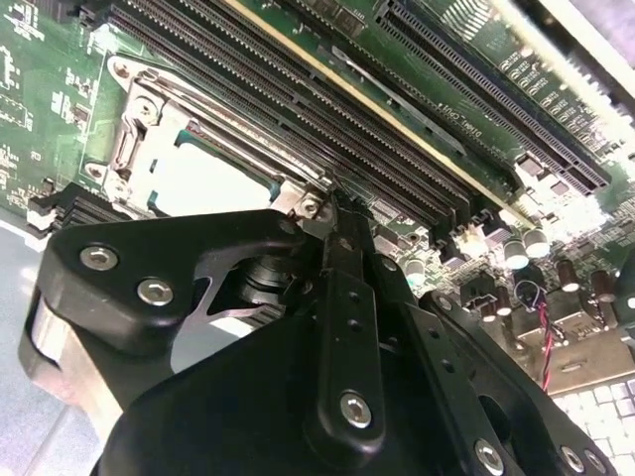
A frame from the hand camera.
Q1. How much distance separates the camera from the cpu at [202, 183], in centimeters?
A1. The distance between the lens and the cpu at [202, 183] is 15.4 centimeters.

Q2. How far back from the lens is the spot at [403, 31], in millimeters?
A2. In this image, the depth of the spot at [403, 31] is roughly 101 millimeters.

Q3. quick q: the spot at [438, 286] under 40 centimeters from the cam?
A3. Yes.

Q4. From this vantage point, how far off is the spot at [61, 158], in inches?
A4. The distance between the lens and the spot at [61, 158] is 6.6 inches.

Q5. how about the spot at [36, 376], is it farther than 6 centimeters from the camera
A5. Yes.

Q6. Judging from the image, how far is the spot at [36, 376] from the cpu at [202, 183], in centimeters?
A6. The vector from the spot at [36, 376] to the cpu at [202, 183] has a length of 9.1 centimeters.

